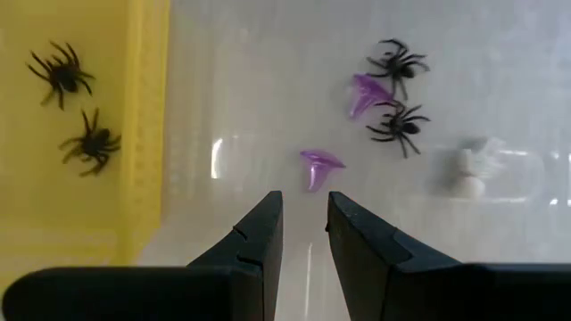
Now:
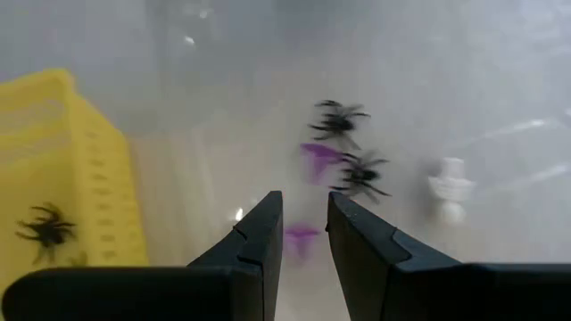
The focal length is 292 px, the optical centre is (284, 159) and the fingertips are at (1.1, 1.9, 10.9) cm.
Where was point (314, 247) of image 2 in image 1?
[333, 179]
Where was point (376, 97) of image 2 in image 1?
[443, 53]
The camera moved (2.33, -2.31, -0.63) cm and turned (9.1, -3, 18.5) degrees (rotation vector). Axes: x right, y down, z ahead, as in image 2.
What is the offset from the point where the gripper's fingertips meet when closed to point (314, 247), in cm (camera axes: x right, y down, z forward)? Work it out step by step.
Match in image 1: (333, 179)
Lens distortion: small
With the camera's turn undone = (333, 179) rotated by (-9.1, 3, -18.5) degrees = (361, 206)
Shift in x = 361 − 314 = 47 px
Pixels from centre = 361 − 284 = 77 px
Depth = (focal length × move right − pixels from centre × move ahead) ÷ shift = (292 × 2.33 − 77 × (-0.63)) ÷ 47 = (680.36 − (-48.51)) ÷ 47 = 728.87 ÷ 47 = 15.5 cm
Right of the camera = (x − centre x) × depth ÷ focal length = (314 − 284) × 15.5 ÷ 292 = 1.6 cm
Down from the camera = (y − centre y) × depth ÷ focal length = (247 − 159) × 15.5 ÷ 292 = 4.7 cm
Offset = (right, down, depth) − fingertips = (1.6, 4.7, 15.5) − (1.1, 1.9, 10.9) = (0.5, 2.8, 4.6) cm
Would the fingertips close on that exact spot? no
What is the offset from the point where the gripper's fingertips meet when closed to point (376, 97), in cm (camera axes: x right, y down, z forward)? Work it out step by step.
Match in image 1: (443, 53)
Lens distortion: small
With the camera's turn undone = (443, 53) rotated by (-9.1, 3, -18.5) degrees = (420, 55)
Shift in x = 420 − 376 = 44 px
Pixels from centre = 420 − 284 = 136 px
Depth = (focal length × move right − pixels from centre × move ahead) ÷ shift = (292 × 2.33 − 136 × (-0.63)) ÷ 44 = (680.36 − (-85.68)) ÷ 44 = 766.04 ÷ 44 = 17.4 cm
Right of the camera = (x − centre x) × depth ÷ focal length = (376 − 284) × 17.4 ÷ 292 = 5.5 cm
Down from the camera = (y − centre y) × depth ÷ focal length = (97 − 159) × 17.4 ÷ 292 = -3.7 cm
Offset = (right, down, depth) − fingertips = (5.5, -3.7, 17.4) − (1.1, 1.9, 10.9) = (4.4, -5.6, 6.5) cm
Would the fingertips close on that exact spot? no
